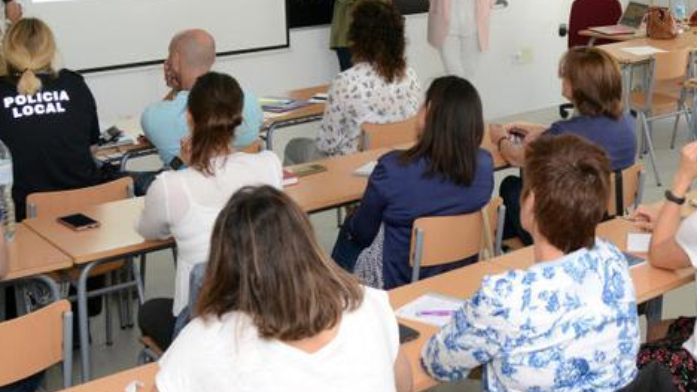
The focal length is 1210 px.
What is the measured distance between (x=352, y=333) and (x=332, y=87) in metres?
3.56

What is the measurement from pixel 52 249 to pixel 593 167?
211 cm

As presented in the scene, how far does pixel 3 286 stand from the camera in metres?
4.27

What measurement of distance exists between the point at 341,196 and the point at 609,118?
3.84 feet

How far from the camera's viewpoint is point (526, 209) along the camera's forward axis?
2.86 metres

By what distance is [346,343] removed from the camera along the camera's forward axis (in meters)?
2.43

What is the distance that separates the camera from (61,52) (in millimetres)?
7651

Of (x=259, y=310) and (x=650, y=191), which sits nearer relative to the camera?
(x=259, y=310)

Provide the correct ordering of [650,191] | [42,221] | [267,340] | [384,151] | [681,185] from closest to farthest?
[267,340] < [681,185] < [42,221] < [384,151] < [650,191]

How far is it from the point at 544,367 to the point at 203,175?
1.65m

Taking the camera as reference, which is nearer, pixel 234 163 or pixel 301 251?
pixel 301 251

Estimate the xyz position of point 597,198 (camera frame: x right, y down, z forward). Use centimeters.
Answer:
(58, 1, 277)

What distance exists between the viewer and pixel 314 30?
8823 mm

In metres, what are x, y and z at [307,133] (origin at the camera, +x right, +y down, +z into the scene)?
(-0.31, -0.48, 9.21)

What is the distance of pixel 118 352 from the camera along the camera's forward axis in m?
5.31

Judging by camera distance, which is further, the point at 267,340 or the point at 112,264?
the point at 112,264

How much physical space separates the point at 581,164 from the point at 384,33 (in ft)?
9.79

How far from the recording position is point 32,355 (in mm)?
3226

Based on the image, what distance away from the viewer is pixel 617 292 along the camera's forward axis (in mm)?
2703

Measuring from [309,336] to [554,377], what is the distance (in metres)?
0.59

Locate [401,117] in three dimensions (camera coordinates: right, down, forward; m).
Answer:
(0.26, -0.39, 5.92)

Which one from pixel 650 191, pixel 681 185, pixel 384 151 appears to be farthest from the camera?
pixel 650 191

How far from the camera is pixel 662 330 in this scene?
395cm
